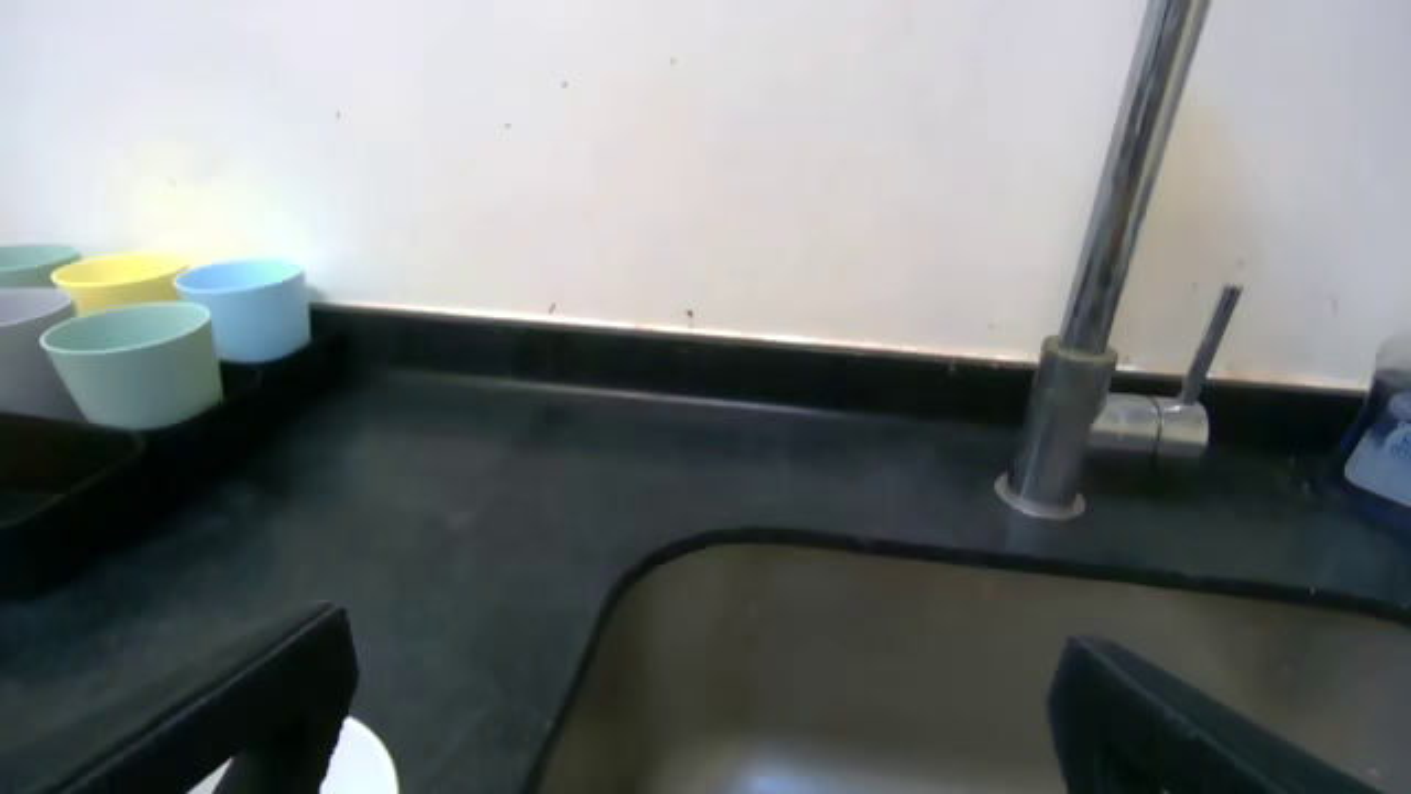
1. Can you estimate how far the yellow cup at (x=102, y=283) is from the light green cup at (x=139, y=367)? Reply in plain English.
The 3D distance between the light green cup at (x=139, y=367) and the yellow cup at (x=102, y=283) comes to 13.5 cm.
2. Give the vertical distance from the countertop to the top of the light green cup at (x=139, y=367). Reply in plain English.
Measured up from the countertop, the highest point of the light green cup at (x=139, y=367) is at 8.4 cm.
